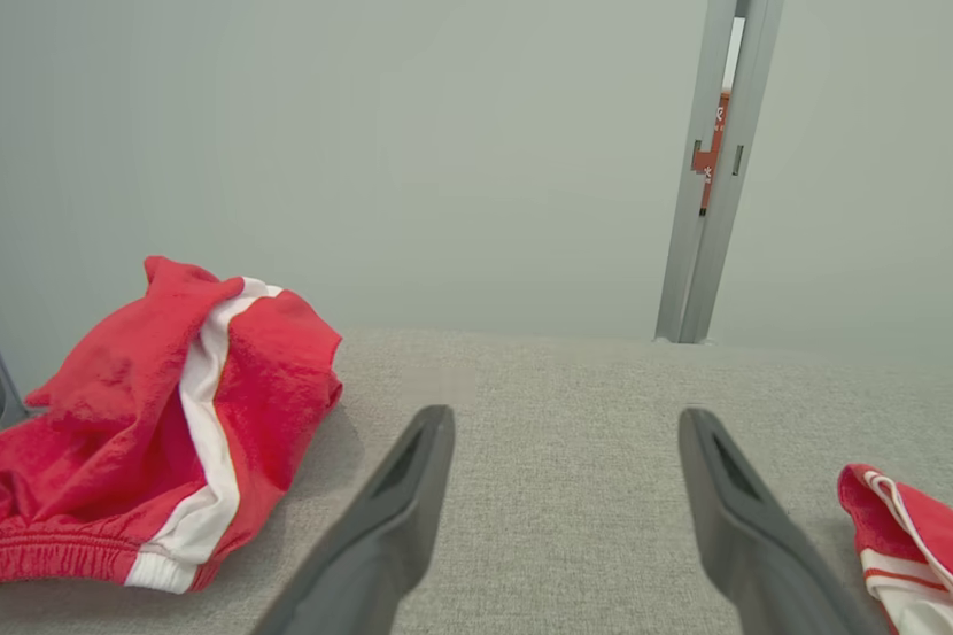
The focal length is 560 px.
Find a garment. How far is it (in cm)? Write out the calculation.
Pixel: (122, 489)
Edge pixels: (28, 577), (297, 296)
Apparent size = √((297 − 28)² + (577 − 296)²) = 389 px
True size ≈ 16.2 cm
Distance = focal length × true size ÷ apparent size = 560 × 16.2 ÷ 389 = 23.3 cm
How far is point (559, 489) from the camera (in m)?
0.293
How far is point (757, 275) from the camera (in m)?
0.751
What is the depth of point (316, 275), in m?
0.737
